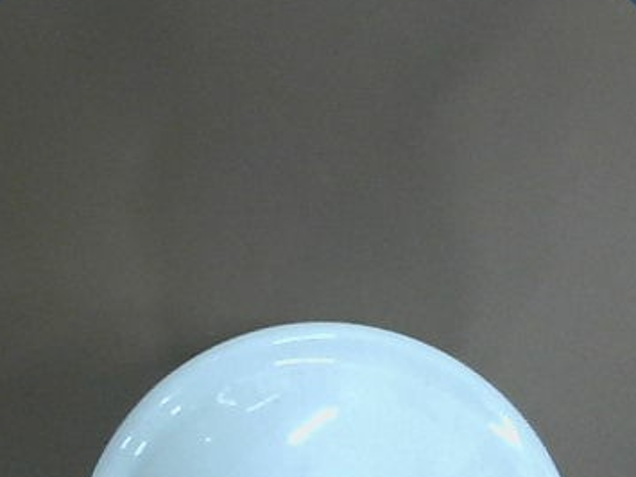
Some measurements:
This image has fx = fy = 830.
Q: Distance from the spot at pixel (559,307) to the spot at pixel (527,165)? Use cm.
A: 5.3
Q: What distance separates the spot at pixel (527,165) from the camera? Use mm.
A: 312
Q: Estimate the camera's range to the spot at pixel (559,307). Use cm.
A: 31.2
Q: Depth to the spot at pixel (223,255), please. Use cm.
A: 31.0
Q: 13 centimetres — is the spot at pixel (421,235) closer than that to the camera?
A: nope
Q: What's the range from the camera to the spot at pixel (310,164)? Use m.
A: 0.311
